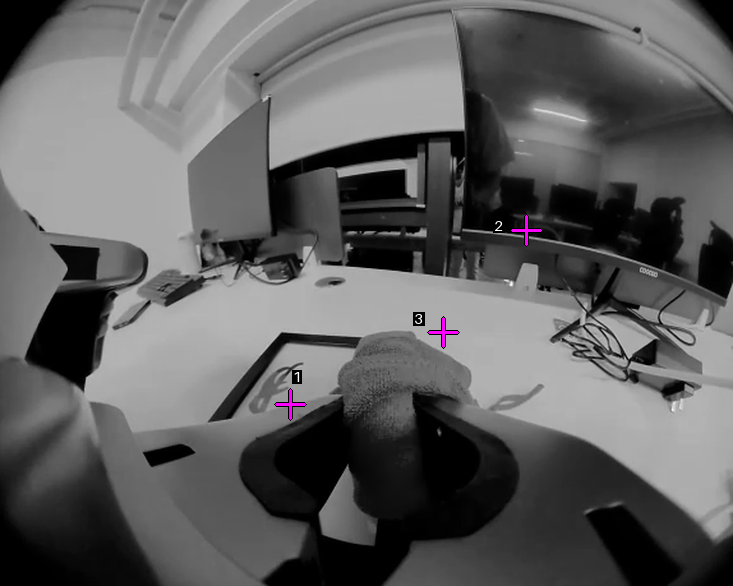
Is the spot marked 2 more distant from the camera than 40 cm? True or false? false
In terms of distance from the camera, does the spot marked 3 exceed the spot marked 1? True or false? true
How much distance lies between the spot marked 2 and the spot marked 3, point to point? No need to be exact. 17 cm
